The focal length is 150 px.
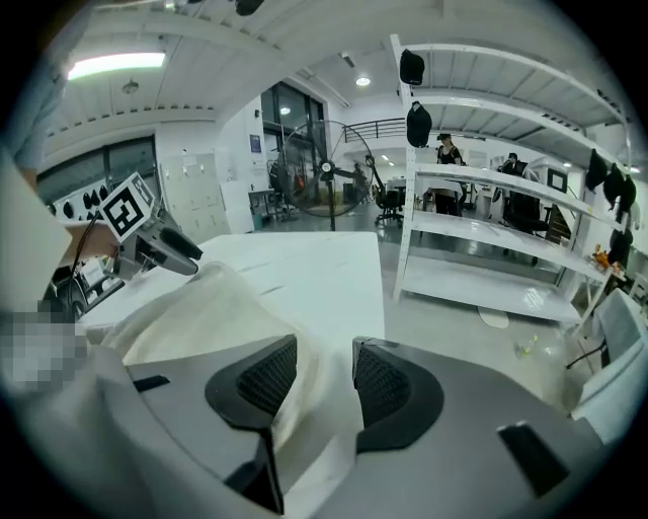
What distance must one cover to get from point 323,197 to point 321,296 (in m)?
1.20

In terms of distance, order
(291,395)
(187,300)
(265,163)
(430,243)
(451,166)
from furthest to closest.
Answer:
(265,163), (430,243), (451,166), (187,300), (291,395)

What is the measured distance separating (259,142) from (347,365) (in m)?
4.39

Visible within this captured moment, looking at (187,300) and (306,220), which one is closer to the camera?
(187,300)

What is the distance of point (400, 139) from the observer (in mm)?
4807

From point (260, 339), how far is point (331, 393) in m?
0.10

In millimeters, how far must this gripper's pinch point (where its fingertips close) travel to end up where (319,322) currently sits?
64

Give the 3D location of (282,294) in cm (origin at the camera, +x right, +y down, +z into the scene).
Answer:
(-6.3, 4.8, 22.2)

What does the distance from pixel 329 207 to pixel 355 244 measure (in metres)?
0.99

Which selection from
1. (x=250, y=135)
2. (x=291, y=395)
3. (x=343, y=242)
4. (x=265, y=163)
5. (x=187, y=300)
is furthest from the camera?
(x=265, y=163)

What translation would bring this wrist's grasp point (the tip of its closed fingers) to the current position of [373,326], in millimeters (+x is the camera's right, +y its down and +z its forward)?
(59, 17, 50)

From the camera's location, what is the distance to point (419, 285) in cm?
109.0

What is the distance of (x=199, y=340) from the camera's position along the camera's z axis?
5.65 inches

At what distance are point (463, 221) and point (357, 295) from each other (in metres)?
1.34

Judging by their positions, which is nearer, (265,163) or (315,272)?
(315,272)

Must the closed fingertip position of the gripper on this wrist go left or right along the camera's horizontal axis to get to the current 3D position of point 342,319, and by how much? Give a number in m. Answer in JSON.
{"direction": "right", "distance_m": 0.027}

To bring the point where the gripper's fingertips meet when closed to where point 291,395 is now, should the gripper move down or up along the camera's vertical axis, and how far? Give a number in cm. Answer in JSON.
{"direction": "down", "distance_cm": 5.4}

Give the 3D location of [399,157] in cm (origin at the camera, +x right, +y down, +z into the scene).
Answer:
(306.7, -435.6, 525.7)

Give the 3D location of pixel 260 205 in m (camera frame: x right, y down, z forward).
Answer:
(-1.550, -1.377, 3.385)

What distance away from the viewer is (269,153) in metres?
3.63

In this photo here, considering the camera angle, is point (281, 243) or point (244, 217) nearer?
point (281, 243)

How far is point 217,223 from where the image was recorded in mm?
2320

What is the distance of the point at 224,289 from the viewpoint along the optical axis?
241 millimetres

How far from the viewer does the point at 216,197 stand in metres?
2.19

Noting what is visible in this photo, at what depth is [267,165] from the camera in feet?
10.93

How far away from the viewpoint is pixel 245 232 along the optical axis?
2807mm

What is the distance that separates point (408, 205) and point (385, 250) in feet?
2.82
